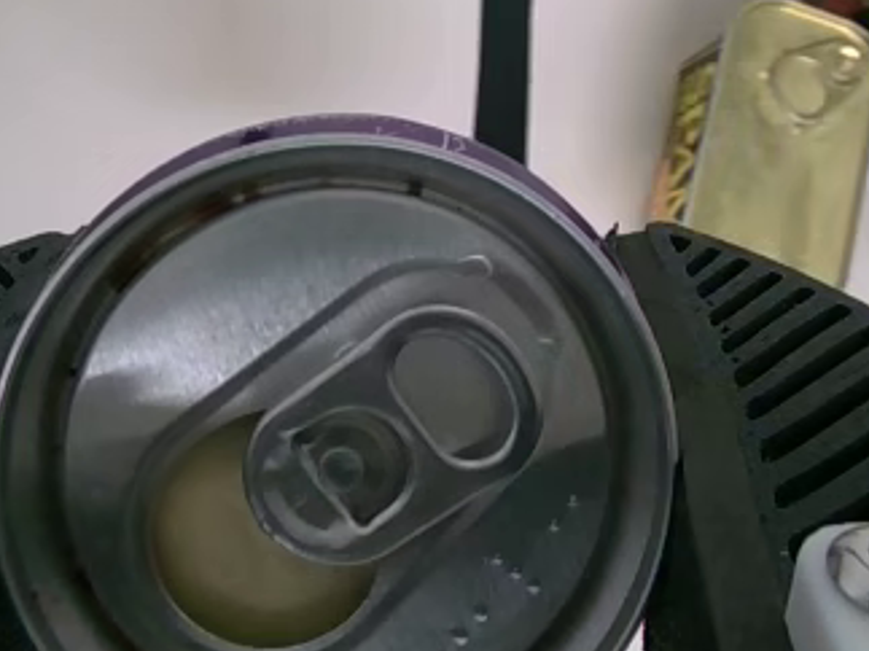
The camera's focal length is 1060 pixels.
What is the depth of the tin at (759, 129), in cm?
33.5
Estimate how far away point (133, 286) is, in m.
0.086
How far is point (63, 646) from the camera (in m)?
0.081
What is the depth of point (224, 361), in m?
0.084
